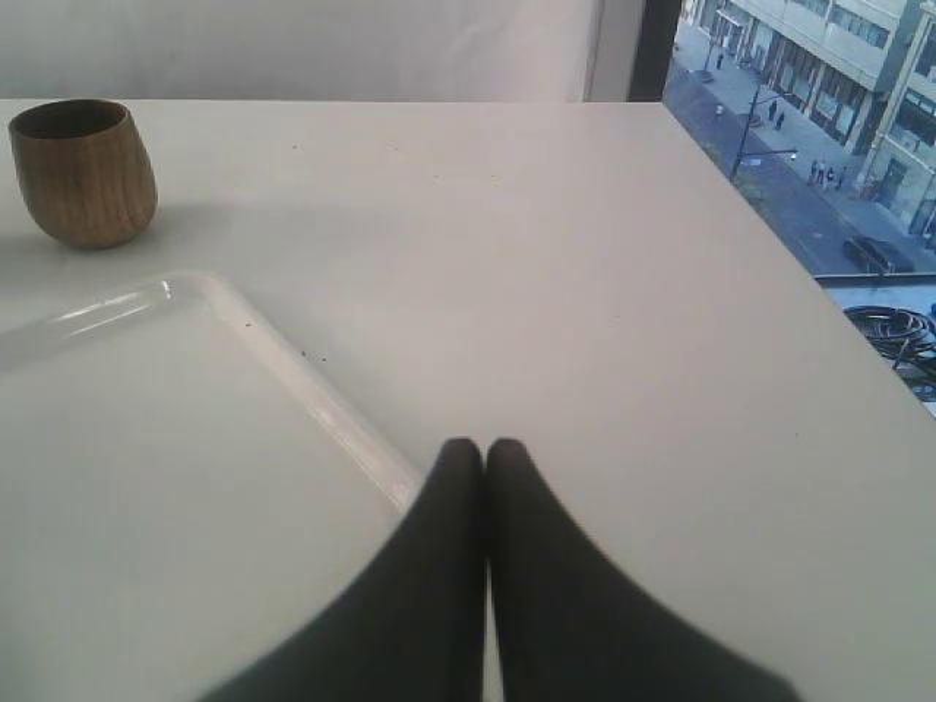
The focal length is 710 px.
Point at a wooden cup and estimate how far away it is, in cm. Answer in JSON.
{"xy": [84, 168], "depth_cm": 42.0}
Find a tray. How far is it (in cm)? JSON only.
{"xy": [146, 439], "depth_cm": 32.6}
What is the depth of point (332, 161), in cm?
58.0
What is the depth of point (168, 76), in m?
0.717
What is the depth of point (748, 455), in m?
0.328
